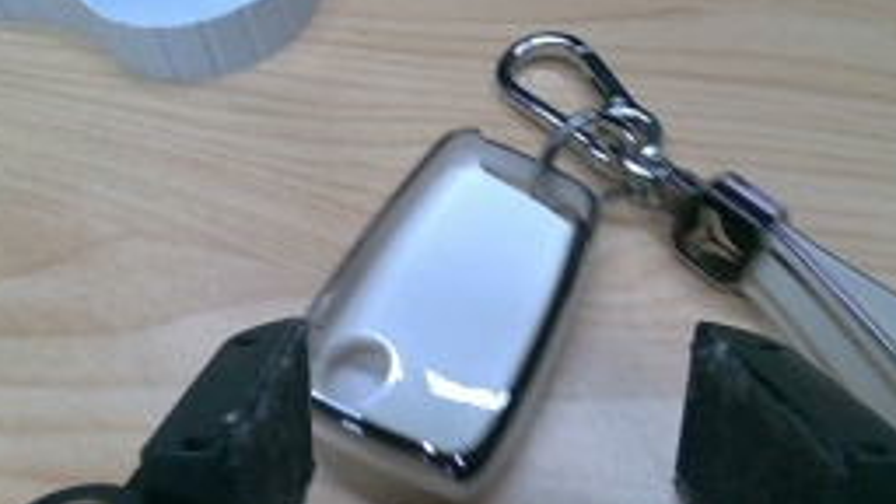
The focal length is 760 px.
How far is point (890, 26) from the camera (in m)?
0.17
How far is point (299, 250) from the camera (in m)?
0.16
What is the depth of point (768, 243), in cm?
13.0
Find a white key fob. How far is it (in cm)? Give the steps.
Position in the image: (439, 306)
Edges: (345, 262), (542, 353)
Apparent size = √((542 − 345)² + (353 − 262)²) = 217 px
Real size ≈ 3.9 cm
Depth = focal length × real size / apparent size = 760 × 3.9 / 217 = 13.7 cm
